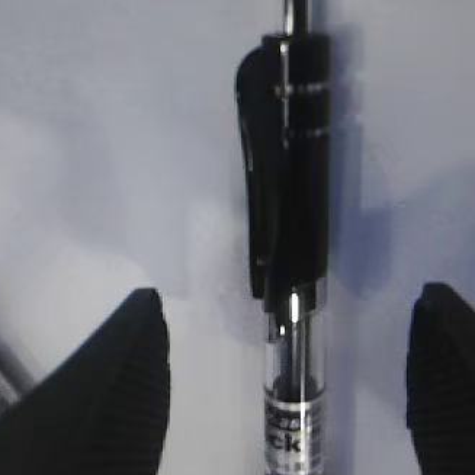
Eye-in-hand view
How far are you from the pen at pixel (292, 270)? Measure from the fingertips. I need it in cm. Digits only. 0.7
